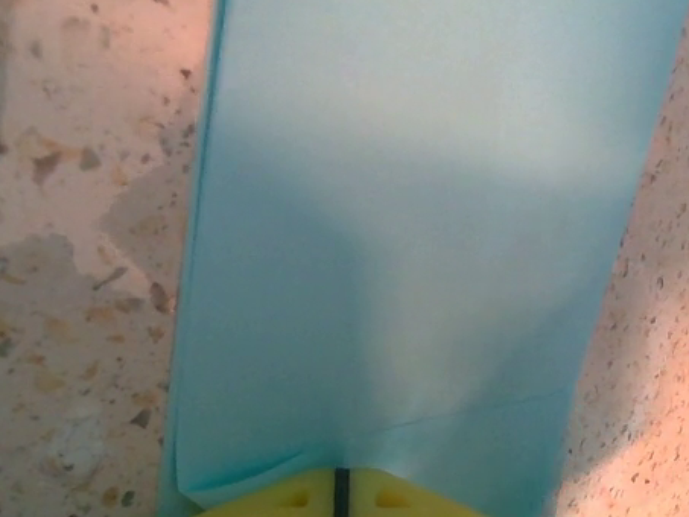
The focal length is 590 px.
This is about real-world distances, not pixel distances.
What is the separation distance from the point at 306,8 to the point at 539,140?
0.053 metres

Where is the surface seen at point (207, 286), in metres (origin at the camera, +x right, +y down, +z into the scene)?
(-0.016, 0.003, 0.071)

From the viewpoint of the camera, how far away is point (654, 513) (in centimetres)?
19.9

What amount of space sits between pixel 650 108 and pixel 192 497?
11.9 cm

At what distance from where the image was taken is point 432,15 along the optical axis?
8.4cm

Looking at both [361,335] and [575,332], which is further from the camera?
[575,332]

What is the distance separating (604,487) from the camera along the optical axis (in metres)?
0.164

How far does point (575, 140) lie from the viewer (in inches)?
4.46

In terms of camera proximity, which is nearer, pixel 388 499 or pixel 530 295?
pixel 388 499

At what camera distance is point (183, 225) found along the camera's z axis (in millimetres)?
67

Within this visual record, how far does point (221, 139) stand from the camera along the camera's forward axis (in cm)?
6.8

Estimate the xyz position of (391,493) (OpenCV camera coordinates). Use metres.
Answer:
(0.006, 0.032, 0.080)

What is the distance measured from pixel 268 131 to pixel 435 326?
46 millimetres

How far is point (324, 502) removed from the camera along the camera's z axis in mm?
77

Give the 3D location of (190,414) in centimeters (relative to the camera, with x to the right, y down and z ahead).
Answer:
(-1.9, 2.0, 7.3)

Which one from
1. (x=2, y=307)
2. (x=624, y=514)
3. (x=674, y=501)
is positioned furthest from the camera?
(x=674, y=501)

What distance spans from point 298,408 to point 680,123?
0.114 m

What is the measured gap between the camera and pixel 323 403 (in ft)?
0.286

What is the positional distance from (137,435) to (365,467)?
0.042 meters

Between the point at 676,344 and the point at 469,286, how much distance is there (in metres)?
0.105

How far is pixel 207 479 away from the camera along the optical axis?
0.077 metres

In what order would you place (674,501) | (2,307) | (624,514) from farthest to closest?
(674,501) → (624,514) → (2,307)
